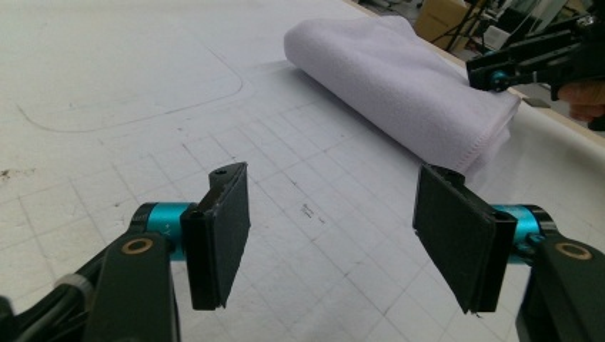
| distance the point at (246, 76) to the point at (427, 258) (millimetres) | 198 |
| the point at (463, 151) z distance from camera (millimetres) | 204 |
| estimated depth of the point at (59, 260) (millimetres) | 124 |
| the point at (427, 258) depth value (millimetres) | 173 |
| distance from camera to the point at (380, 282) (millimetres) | 155 |
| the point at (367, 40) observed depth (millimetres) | 280 |
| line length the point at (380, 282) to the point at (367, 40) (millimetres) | 216 |
